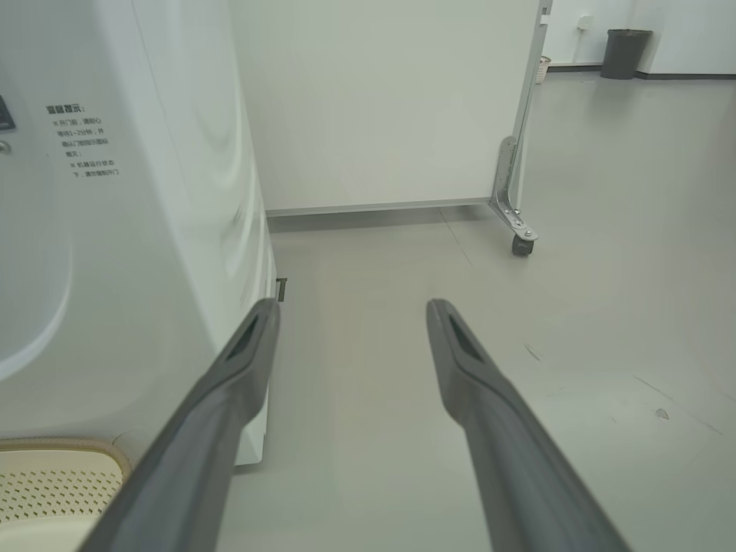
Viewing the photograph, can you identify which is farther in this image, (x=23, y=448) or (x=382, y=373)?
(x=382, y=373)

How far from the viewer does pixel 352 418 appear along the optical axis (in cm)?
58.1

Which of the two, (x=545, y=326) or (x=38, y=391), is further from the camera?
(x=545, y=326)

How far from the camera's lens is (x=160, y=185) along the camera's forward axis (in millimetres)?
262

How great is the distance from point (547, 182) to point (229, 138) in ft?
3.80

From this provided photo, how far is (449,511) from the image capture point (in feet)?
1.53

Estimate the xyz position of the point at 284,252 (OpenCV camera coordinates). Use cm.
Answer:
(-22.5, -6.4, 99.6)

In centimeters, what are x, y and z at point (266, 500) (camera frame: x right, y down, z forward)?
(-13.7, 30.3, 47.2)

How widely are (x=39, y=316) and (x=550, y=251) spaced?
101.2 centimetres

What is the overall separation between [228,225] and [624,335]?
732 millimetres

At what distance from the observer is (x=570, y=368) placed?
2.175 feet

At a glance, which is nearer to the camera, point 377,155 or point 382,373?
point 382,373

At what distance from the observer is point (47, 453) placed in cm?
36.9

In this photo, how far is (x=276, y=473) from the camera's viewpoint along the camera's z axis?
1.649ft

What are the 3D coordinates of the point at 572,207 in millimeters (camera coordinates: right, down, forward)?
(608, -204, 1178)

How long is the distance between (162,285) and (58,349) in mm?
128

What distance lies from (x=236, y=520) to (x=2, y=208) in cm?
42.7

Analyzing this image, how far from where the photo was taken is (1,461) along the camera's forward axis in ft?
1.20

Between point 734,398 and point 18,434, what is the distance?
101.4cm

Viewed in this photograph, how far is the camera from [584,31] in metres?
3.28

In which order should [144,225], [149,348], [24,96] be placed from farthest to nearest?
[149,348], [144,225], [24,96]

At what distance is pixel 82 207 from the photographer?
25.2 centimetres

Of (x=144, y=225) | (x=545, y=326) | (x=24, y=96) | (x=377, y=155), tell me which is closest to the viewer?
(x=24, y=96)
